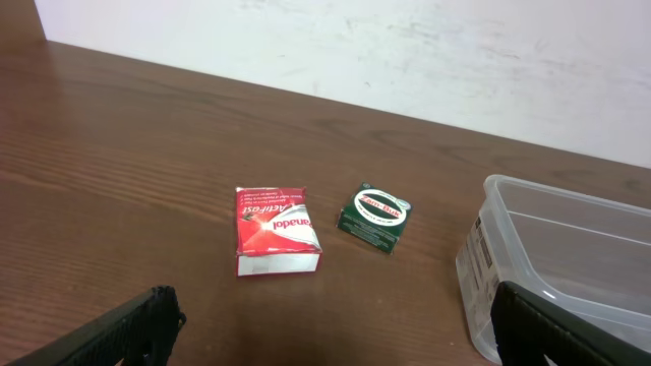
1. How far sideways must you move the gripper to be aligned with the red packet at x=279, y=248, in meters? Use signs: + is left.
0.039
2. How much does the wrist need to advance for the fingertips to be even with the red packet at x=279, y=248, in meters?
0.146
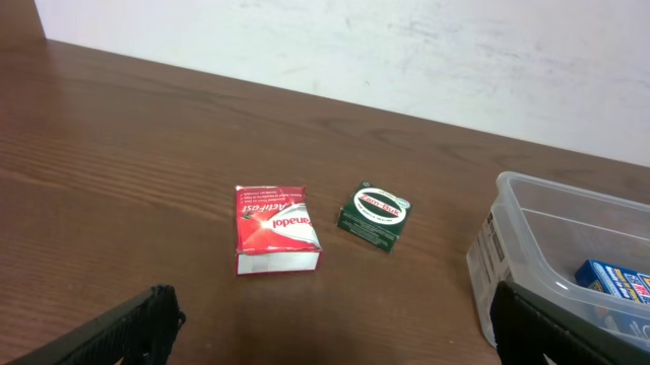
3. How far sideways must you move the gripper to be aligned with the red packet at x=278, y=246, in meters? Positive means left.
0.039
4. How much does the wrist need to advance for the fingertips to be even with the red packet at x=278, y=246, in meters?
0.146
